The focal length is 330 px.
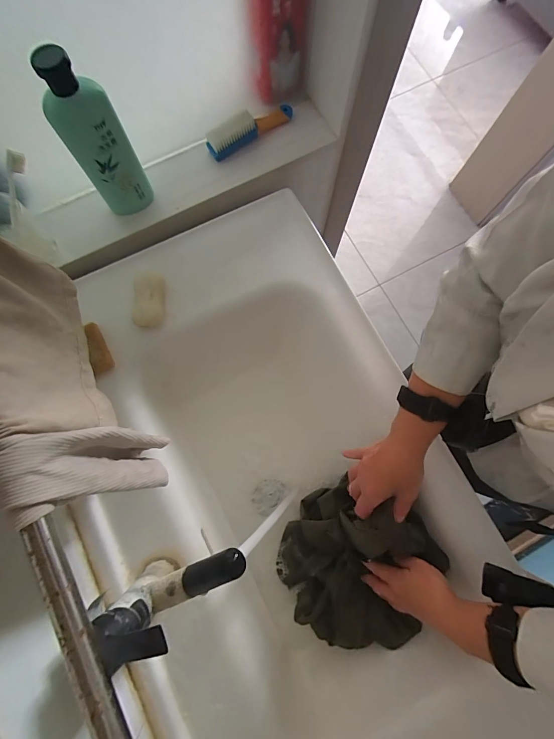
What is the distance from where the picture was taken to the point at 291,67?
0.524 metres

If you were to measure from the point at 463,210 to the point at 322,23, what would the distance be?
130.2cm

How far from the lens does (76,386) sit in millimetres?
326

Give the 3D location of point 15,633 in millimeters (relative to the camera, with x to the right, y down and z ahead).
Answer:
(-228, 230, 291)

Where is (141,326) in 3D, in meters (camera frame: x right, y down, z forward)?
(-0.202, -0.064, 0.497)

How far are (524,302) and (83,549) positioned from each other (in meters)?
0.537

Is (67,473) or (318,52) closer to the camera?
(67,473)

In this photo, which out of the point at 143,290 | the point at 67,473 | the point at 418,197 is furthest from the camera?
the point at 418,197

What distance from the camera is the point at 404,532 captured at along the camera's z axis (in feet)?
1.540

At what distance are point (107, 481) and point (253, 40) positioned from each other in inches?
22.79

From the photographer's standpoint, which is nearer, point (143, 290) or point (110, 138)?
point (110, 138)

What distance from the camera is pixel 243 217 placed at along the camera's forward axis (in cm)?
53.5

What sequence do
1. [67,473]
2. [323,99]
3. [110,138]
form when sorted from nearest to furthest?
[67,473] → [110,138] → [323,99]

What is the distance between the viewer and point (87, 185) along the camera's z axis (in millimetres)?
524

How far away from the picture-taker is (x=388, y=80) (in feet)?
1.602

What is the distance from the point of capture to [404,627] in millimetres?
492

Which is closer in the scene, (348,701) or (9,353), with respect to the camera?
(9,353)

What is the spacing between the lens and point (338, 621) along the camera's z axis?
48.9cm

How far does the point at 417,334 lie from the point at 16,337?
1.349m

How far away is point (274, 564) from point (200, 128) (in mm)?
727

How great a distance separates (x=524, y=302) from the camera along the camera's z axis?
9.50 inches

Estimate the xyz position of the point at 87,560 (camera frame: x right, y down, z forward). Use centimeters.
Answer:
(-23.8, 23.9, 41.8)

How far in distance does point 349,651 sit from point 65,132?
2.599 feet
